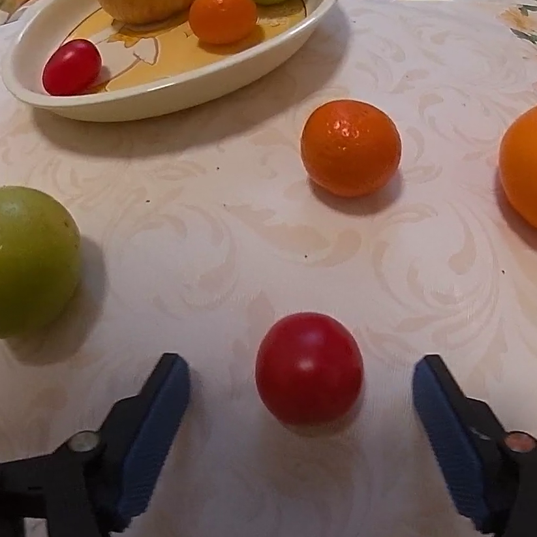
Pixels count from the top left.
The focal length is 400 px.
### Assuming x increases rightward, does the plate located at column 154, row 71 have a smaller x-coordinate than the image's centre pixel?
yes

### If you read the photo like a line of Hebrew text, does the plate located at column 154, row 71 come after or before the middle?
after

